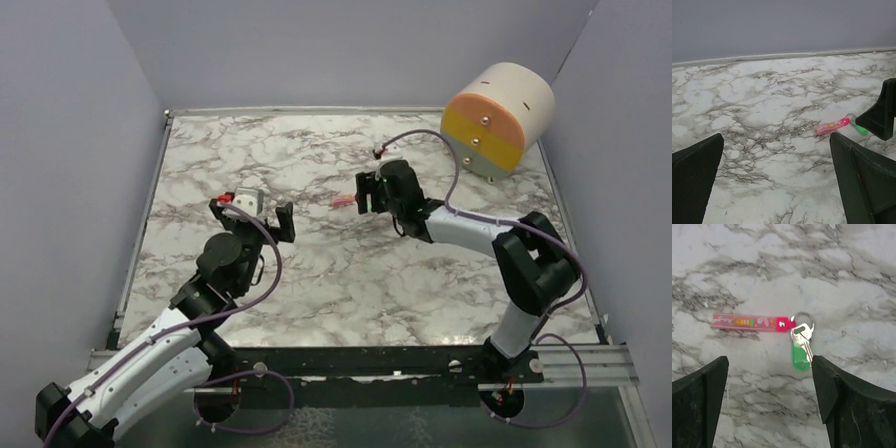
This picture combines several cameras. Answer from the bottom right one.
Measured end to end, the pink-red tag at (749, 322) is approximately 4 inches.
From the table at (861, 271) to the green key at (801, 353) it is 5 inches.
